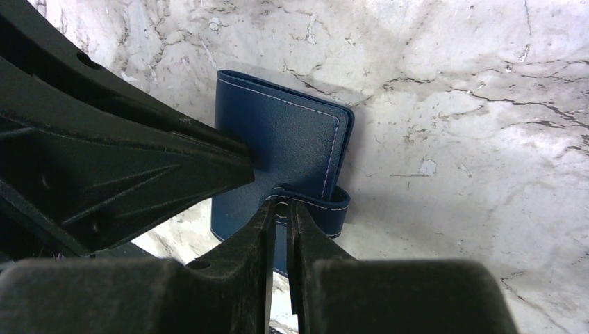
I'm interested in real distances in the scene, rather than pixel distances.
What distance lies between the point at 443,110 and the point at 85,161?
0.14m

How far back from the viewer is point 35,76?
108mm

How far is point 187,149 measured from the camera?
4.93 inches

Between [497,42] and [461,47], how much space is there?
0.01m

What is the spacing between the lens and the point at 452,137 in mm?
120

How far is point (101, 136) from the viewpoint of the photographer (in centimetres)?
10.3

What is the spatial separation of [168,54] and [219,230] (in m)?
0.12

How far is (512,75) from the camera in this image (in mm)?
103

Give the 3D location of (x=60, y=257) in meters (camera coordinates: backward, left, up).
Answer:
(-0.125, 0.099, -0.037)

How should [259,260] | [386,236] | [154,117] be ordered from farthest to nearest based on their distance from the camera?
[386,236]
[154,117]
[259,260]

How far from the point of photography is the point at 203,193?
0.14m

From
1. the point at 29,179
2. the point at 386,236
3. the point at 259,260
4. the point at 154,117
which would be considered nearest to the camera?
the point at 259,260

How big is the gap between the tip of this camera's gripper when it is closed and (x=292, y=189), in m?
0.01

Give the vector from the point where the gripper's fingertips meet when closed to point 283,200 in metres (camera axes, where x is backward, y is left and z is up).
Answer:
(-0.001, 0.000, 0.003)

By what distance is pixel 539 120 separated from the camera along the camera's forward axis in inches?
4.09

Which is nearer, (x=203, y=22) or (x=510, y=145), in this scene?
(x=510, y=145)

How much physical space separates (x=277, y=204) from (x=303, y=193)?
14 millimetres

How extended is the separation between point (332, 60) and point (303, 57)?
1.5 cm

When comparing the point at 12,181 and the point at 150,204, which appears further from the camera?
the point at 150,204

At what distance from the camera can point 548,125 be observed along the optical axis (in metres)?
0.10

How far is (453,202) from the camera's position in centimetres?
12.9

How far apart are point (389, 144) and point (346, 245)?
2.56 inches

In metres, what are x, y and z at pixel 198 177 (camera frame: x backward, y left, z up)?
(-0.136, 0.045, -0.004)

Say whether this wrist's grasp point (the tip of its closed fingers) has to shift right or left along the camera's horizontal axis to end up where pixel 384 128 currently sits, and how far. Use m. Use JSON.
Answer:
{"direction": "right", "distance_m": 0.046}

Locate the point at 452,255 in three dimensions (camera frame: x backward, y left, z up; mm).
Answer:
(-138, -72, -40)

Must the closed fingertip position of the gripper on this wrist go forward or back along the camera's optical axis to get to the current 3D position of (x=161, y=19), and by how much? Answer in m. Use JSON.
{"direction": "forward", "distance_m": 0.030}

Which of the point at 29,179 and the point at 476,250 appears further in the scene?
the point at 476,250
